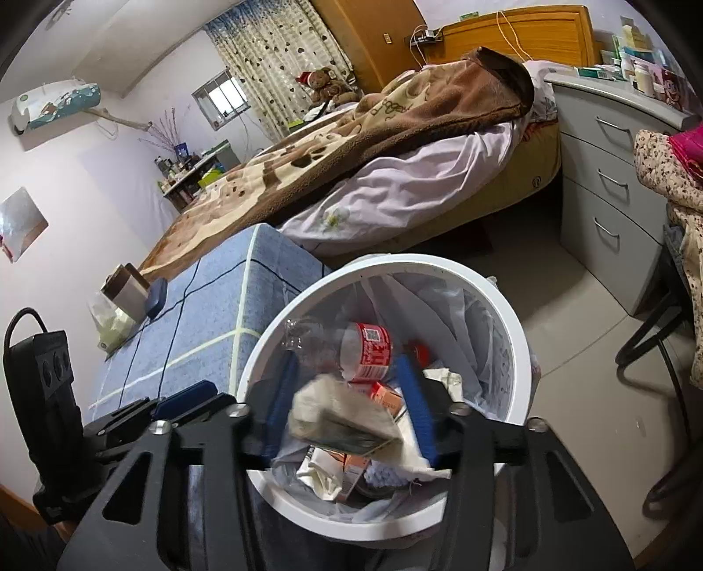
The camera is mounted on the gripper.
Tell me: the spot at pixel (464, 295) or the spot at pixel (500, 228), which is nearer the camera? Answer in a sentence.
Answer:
That's the spot at pixel (464, 295).
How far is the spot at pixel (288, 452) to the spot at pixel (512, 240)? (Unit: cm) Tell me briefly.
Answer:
96 cm
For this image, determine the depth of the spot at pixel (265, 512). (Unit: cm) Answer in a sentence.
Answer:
I'd say 16 cm.
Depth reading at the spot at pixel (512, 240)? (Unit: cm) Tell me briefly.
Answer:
Roughly 83 cm.
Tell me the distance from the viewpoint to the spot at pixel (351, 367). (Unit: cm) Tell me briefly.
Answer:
Estimated at 25 cm.
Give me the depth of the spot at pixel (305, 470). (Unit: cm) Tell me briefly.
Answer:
About 19 cm from the camera.
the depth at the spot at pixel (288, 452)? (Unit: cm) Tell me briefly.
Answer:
Close to 21 cm.
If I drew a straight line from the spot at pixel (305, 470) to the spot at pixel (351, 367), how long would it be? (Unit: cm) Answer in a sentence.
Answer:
It comes to 11 cm.
